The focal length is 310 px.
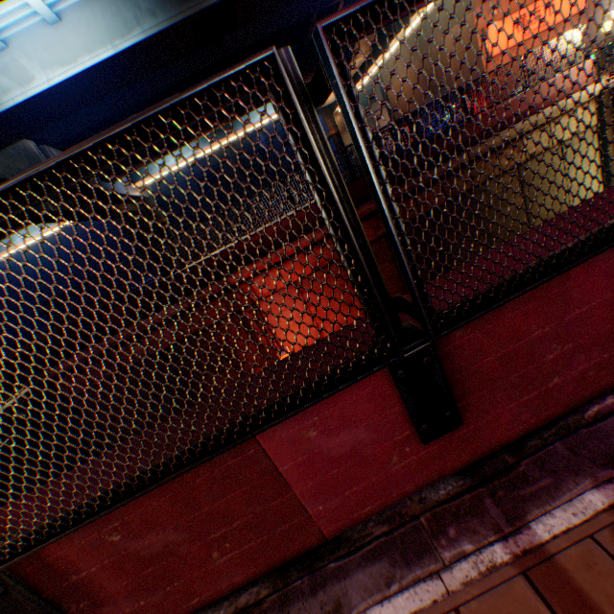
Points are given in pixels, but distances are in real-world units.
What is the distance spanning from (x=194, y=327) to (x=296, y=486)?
37.0ft

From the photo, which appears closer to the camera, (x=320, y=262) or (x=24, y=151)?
(x=320, y=262)

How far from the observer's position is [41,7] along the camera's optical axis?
27.6 feet

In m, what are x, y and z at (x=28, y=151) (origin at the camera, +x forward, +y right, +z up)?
(14.03, -12.74, 7.13)

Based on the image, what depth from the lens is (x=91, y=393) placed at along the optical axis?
12.2 m

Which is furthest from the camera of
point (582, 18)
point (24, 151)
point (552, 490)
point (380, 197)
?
point (582, 18)

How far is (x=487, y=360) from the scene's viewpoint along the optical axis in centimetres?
165

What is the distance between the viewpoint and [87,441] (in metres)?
12.8

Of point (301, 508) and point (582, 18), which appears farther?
point (582, 18)

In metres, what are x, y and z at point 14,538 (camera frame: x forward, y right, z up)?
(1.29, -1.23, -0.98)

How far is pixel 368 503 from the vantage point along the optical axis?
5.95 feet

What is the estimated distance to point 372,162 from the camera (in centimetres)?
108

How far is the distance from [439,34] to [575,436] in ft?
89.9

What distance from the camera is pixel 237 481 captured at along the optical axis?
1607mm

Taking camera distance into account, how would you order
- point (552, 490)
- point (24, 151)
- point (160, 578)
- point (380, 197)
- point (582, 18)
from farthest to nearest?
point (582, 18) → point (24, 151) → point (160, 578) → point (552, 490) → point (380, 197)

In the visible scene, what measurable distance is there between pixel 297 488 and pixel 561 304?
1726 mm

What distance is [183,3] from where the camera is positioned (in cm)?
952

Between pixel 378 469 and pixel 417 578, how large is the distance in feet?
1.64

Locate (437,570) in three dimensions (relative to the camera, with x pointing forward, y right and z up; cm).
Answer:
(153, 65, -131)

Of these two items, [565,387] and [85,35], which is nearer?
[565,387]

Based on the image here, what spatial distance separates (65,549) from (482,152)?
14753mm

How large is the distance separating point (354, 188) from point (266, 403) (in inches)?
460

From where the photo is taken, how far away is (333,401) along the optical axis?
5.12ft
